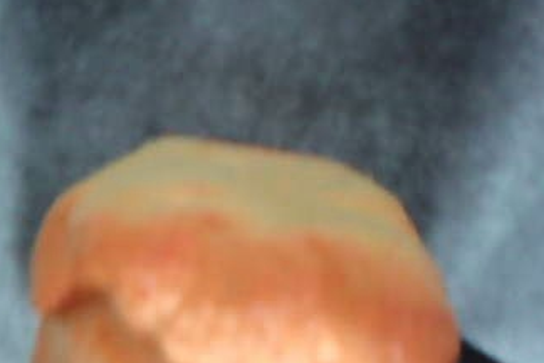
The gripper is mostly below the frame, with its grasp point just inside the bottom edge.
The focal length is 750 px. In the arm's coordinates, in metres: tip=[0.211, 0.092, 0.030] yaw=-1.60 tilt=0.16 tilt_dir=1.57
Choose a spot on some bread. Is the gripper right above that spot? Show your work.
Bread: pixel (247, 335)
Going straight down, the gripper lands at: (202, 359)
Gap right in the image ≈ 0.009 m
Gap up in the image ≈ 0.021 m
Image right, in the arm's axes = (cos(yaw), sin(yaw)) = (cos(-1.60), sin(-1.60)) = (-0.029, -1.000)
Image up, in the arm's axes = (-sin(yaw), cos(yaw)) = (1.000, -0.029)
Move = gap right * image right + gap up * image up = 0.009 * (-0.029, -1.000) + 0.021 * (1.000, -0.029) = (0.021, -0.010) m
Goal = tip + move = (0.211, 0.092) + (0.021, -0.010) = (0.232, 0.082) m
Length of the move = sqrt(0.021^2 + (-0.010)^2) = 0.023 m
Lined up (within 0.02 m)? 0.023 >= 0.02, so no
